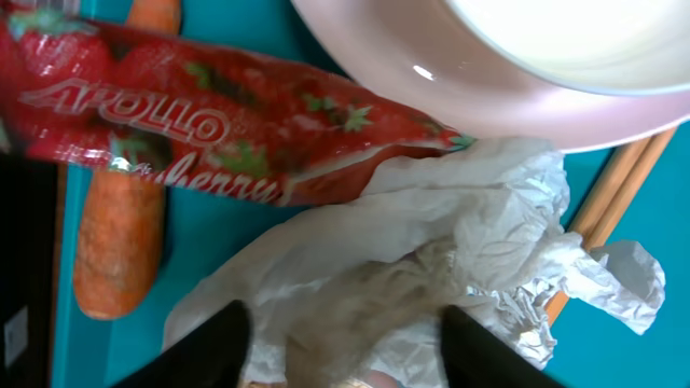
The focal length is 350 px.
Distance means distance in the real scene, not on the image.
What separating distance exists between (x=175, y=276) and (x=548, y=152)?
0.502 ft

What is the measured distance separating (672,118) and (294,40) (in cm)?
12.7

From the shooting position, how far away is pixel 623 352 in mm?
162

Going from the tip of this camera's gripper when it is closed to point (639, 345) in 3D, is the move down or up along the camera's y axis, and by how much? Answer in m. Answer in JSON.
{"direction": "down", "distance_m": 0.036}

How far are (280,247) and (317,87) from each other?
46 mm

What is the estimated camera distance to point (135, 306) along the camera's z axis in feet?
0.44

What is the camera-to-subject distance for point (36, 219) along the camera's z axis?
0.469 ft

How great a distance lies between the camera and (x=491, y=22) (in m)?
0.12

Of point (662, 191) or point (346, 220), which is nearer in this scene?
point (346, 220)

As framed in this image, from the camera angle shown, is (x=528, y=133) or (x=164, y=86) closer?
(x=164, y=86)

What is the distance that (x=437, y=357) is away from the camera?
3.83 inches

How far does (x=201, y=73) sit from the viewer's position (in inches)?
3.67

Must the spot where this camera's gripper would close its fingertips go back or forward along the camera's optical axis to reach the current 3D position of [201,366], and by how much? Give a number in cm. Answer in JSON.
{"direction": "back", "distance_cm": 3.0}

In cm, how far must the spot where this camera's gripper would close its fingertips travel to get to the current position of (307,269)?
1.7

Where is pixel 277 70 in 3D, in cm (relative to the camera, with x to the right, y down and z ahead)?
(-1.9, -3.5, 9.7)

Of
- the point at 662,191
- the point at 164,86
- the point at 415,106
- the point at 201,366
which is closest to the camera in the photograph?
the point at 201,366

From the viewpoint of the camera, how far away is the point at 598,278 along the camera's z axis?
111 millimetres

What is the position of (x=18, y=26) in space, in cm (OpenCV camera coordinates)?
(-8.0, -4.1, 8.5)

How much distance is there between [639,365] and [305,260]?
6.87 inches

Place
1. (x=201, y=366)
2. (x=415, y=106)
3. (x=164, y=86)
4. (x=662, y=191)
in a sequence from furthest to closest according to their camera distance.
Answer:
(x=662, y=191)
(x=415, y=106)
(x=164, y=86)
(x=201, y=366)

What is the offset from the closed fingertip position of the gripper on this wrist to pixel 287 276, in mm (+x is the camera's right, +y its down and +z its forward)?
(-16, -11, 4)

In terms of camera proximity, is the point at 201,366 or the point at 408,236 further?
the point at 408,236

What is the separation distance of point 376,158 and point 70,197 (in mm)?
117

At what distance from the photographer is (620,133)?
0.373 ft

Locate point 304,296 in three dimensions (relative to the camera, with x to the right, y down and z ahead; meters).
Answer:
(-0.012, 0.029, 0.100)

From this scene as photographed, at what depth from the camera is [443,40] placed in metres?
0.12

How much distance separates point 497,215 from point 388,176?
33 mm
